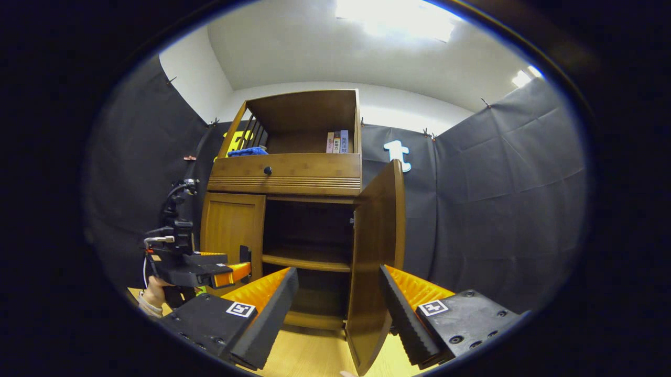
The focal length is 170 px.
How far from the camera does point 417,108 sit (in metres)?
1.664

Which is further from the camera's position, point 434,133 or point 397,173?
point 434,133

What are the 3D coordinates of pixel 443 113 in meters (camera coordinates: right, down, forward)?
(1.421, -1.199, 1.680)

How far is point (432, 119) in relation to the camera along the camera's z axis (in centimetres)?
161.1

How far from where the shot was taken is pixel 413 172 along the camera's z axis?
111.7cm

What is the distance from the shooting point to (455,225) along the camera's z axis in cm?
86.4

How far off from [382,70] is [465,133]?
4.795ft

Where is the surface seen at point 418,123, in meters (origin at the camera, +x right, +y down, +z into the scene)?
(0.901, -0.864, 1.564)

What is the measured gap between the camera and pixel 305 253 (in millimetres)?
638

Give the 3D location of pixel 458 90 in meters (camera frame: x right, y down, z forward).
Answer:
(1.746, -1.658, 1.479)

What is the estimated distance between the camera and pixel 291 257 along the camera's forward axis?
0.541 metres

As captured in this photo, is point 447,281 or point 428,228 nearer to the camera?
point 447,281

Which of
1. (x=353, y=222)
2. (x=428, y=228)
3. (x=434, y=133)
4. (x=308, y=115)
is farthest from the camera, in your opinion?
(x=434, y=133)

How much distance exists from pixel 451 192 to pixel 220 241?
1.301m

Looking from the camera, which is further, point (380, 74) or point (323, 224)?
point (380, 74)

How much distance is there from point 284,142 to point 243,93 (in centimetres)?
168.4

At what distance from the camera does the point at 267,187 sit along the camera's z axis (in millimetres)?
504

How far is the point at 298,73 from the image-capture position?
1618 mm

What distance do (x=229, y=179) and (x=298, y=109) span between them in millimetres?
553

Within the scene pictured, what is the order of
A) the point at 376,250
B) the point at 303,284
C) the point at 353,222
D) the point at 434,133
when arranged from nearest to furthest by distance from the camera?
1. the point at 376,250
2. the point at 353,222
3. the point at 303,284
4. the point at 434,133

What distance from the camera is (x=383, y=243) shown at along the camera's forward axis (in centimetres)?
20.7

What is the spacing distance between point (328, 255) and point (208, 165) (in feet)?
3.707

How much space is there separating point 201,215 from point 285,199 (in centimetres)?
91.0
